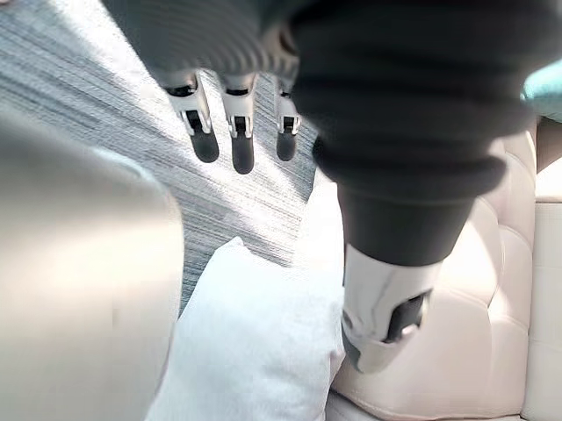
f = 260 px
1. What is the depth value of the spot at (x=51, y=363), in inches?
~3.0 in
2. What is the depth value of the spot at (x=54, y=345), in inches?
~3.0 in
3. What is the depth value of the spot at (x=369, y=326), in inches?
~3.6 in
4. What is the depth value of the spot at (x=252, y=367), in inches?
~14.5 in
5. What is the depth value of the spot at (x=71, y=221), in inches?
~3.2 in
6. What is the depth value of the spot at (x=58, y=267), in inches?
~3.1 in
